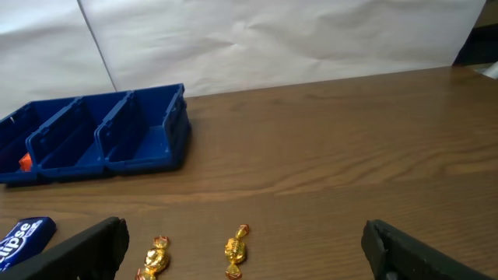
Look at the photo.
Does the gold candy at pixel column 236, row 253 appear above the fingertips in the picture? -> No.
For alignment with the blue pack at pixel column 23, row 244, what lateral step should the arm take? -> It comes to 24.3 centimetres left.
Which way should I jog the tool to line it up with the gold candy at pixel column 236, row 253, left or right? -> Looks like left.
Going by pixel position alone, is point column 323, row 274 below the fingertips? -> Yes.
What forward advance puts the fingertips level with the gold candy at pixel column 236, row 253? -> About 9.8 centimetres along the axis.
